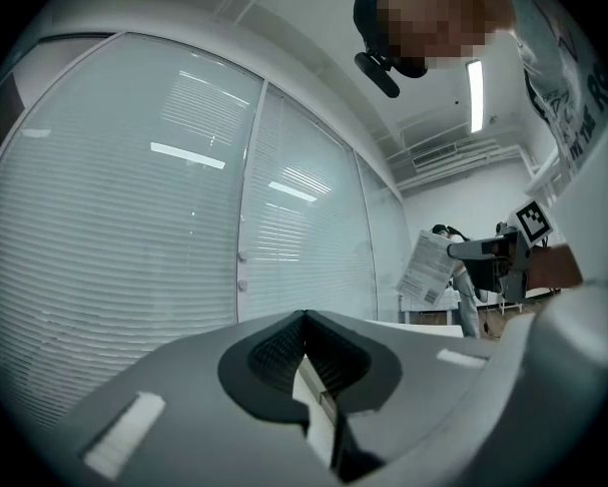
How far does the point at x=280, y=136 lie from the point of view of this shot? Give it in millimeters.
734 millimetres

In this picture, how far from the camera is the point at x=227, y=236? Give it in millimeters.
482 millimetres

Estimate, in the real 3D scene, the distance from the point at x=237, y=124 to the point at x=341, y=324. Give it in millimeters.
830 millimetres

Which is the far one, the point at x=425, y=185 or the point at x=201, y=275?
the point at x=425, y=185

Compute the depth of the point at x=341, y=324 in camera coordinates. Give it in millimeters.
82 millimetres

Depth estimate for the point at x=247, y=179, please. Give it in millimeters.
549 millimetres

